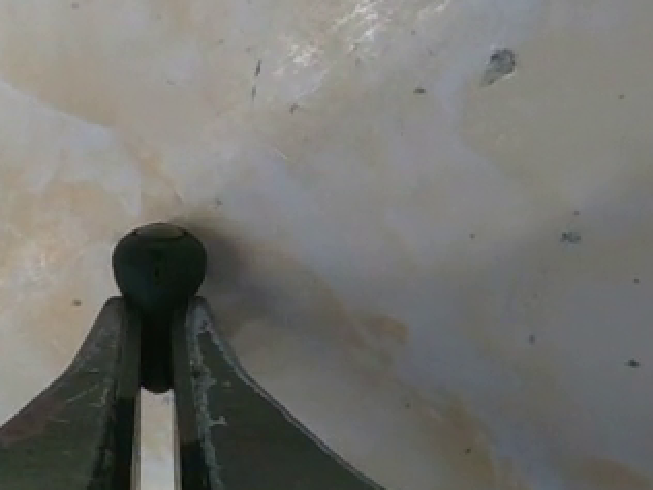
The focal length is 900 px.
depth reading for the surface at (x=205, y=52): 0.14 m
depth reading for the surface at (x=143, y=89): 0.15 m
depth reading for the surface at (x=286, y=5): 0.14 m
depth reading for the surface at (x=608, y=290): 0.13 m
